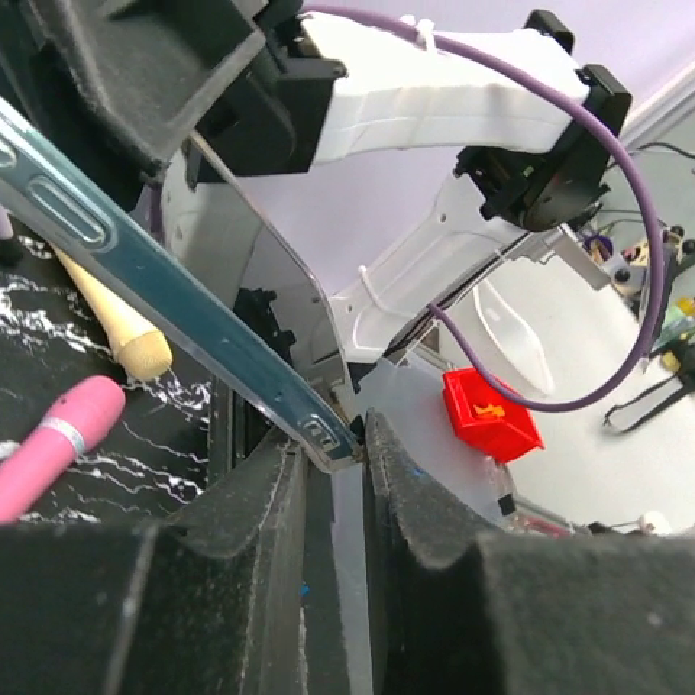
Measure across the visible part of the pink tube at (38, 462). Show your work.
Real size: about 3.3 cm
Endpoints: (21, 446), (55, 479)
Size in the image = sqrt((55 - 21)^2 + (479 - 446)^2) = 47 px
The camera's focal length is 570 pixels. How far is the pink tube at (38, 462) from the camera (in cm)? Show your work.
Distance from the camera = focal length * real size / size in the image = 570 * 3.3 / 47 = 40.0 cm
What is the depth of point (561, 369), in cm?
241.1
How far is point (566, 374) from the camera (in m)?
2.399
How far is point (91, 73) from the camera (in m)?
0.087
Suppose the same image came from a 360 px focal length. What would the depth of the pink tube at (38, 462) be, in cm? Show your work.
Distance from the camera = focal length * real size / size in the image = 360 * 3.3 / 47 = 25.3 cm
